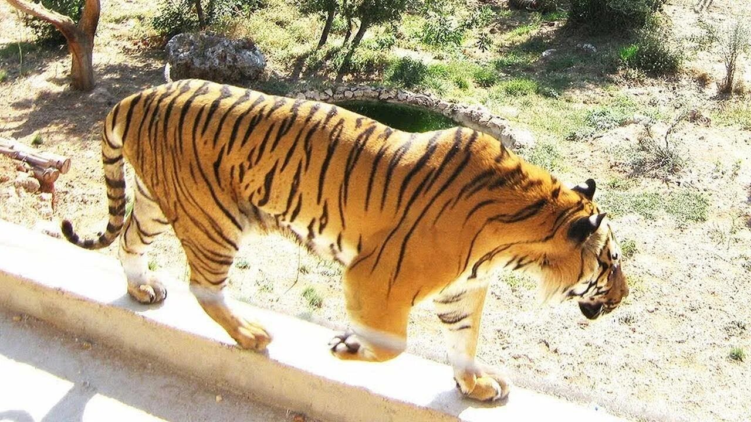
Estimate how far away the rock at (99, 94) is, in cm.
892.2
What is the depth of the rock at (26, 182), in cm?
645.3
